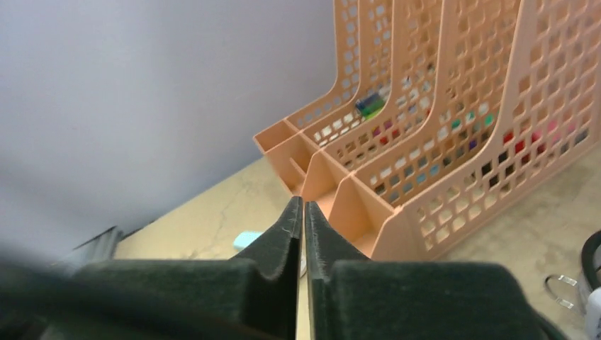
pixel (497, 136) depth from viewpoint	27.1 centimeters
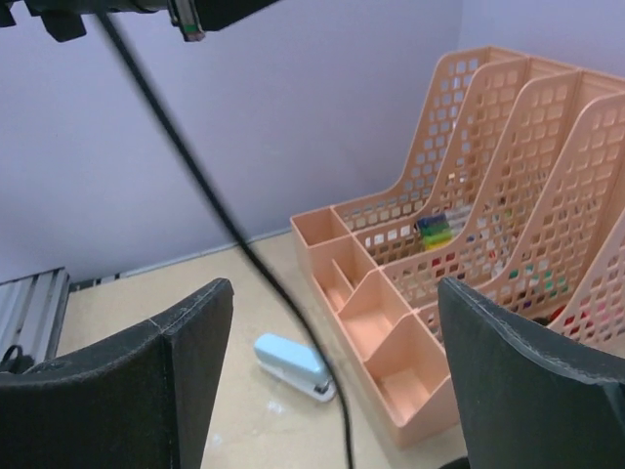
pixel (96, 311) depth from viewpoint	63.5 centimeters
